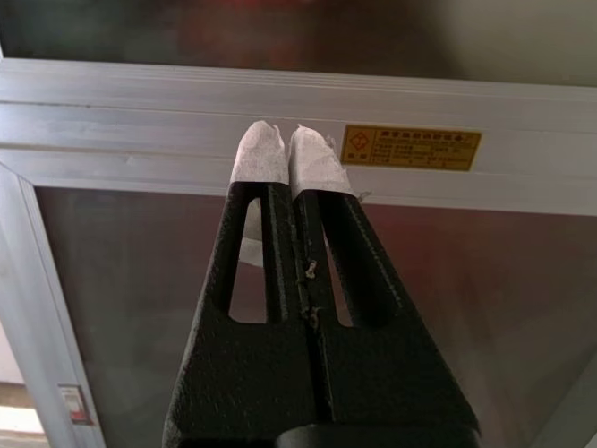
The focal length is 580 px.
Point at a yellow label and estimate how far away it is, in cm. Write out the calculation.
Position in the image: (410, 149)
Edge pixels: (340, 144), (477, 152)
Apparent size = √((477 − 340)² + (152 − 144)²) = 137 px
Actual size ≈ 9.4 cm
Depth = focal length × actual size ÷ apparent size = 580 × 9.4 ÷ 137 = 39.8 cm
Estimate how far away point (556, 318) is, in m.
0.504
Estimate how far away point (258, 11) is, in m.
0.354
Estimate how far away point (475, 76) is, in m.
0.370
